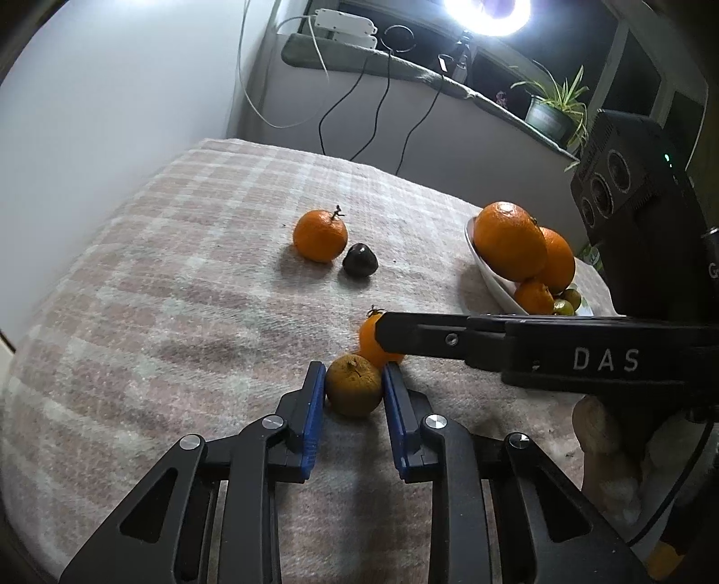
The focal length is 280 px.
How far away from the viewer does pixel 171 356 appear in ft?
0.358

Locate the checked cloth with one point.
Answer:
(179, 287)

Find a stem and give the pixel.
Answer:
[338,213]

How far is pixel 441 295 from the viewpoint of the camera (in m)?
0.205

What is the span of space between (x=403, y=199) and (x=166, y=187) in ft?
0.842

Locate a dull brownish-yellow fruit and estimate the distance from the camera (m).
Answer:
(354,385), 0.108 m

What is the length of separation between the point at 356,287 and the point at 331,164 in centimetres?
21.5

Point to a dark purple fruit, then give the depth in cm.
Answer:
(359,262), 18.4 cm

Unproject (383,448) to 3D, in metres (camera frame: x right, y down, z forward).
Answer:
(0.013, 0.067, 0.111)

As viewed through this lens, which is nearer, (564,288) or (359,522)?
(359,522)

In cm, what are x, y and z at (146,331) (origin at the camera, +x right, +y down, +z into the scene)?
(-10.7, 1.7, 11.2)

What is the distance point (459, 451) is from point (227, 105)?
55.8 centimetres

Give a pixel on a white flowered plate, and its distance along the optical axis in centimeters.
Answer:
[489,279], 19.0 centimeters

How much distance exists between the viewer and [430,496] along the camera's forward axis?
0.323 ft

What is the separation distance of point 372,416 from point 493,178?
2.336 feet

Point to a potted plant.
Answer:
(555, 105)

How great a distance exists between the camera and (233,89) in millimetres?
357

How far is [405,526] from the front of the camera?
86 millimetres

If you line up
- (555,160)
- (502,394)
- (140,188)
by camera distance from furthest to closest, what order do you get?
(555,160) → (140,188) → (502,394)

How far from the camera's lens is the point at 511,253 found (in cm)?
18.4

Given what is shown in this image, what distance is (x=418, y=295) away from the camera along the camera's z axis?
197 millimetres

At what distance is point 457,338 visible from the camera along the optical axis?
96 millimetres

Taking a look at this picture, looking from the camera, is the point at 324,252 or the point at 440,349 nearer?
the point at 440,349
